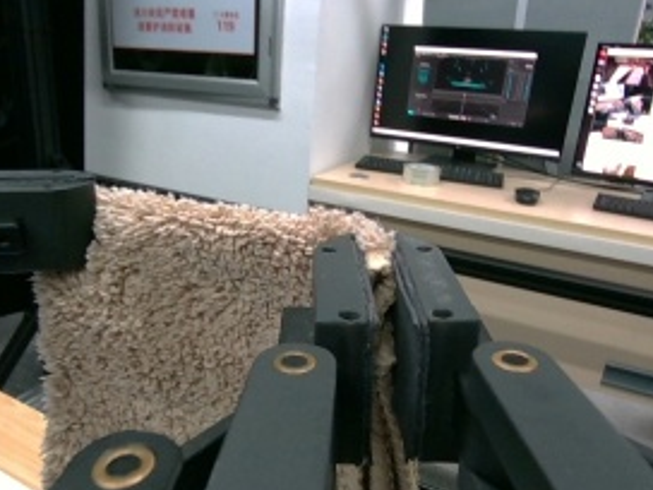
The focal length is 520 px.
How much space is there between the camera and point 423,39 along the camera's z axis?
64.40 inches

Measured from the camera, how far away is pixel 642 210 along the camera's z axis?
1277mm

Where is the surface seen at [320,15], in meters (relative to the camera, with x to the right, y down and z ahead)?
(-0.015, -0.576, 1.308)

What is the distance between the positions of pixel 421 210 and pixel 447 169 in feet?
1.132

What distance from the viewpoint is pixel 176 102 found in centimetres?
154.6

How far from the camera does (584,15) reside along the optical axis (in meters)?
1.559

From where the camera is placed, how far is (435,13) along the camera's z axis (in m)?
1.757

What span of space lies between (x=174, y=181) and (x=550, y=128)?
45.26 inches

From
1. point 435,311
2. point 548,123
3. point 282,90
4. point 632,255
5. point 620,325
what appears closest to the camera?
point 435,311

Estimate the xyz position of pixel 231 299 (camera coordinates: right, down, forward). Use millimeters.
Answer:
(-26, 15, 145)

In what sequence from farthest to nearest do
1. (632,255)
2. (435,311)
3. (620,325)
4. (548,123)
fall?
(548,123) > (620,325) > (632,255) > (435,311)

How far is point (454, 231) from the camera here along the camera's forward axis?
1.287 metres

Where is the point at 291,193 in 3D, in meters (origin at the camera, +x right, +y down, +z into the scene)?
(-0.097, -0.145, 1.470)

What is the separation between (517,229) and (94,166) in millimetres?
1365

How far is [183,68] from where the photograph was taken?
1.508 metres

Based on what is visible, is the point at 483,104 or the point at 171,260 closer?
the point at 171,260

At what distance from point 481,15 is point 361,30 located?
17.29 inches

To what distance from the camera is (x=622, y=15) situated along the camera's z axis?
1.515 metres

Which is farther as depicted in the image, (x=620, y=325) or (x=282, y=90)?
(x=282, y=90)

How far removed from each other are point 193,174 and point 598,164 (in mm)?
1179

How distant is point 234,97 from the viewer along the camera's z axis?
1462mm

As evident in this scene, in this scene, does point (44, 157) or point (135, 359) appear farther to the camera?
point (44, 157)

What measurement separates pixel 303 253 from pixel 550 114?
158.4cm
